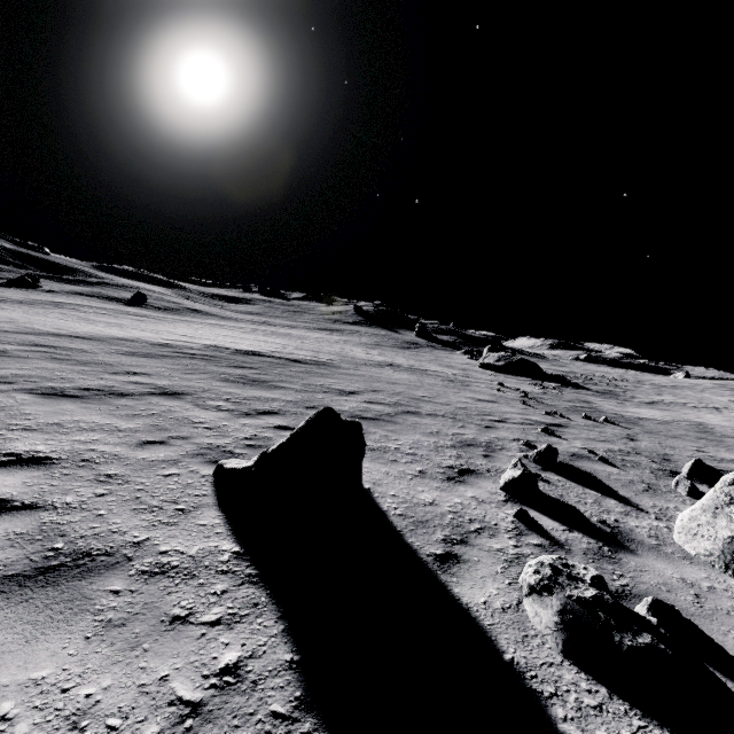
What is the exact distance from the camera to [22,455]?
4.05 metres

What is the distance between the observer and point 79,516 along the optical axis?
315cm

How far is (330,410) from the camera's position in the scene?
3.86 meters

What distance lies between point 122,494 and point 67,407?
3409 mm

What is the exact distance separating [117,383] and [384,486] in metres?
6.57

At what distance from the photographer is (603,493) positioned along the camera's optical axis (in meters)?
6.26

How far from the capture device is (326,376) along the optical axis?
45.8ft

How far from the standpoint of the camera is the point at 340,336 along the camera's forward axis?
5041cm

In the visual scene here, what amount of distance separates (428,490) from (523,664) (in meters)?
2.69

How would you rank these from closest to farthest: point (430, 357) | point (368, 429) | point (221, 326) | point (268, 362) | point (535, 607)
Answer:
point (535, 607), point (368, 429), point (268, 362), point (221, 326), point (430, 357)

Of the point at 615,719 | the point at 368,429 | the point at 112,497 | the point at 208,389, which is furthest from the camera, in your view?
the point at 208,389

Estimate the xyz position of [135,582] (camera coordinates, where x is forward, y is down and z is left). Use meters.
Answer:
(2.53, 1.48, 1.60)

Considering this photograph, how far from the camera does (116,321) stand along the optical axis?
68.6ft

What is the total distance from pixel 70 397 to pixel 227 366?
619cm

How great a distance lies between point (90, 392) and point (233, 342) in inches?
541

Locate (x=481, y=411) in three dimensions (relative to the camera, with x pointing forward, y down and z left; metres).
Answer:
(12.12, 1.46, -3.77)

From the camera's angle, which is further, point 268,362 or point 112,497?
point 268,362

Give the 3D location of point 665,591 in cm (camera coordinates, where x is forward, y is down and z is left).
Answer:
(361, 221, -294)

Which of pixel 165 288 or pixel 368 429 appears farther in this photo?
pixel 165 288

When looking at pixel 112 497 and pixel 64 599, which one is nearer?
pixel 64 599

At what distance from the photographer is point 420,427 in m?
8.71

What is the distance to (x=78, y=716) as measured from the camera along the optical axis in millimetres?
1679

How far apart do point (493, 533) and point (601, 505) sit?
268cm
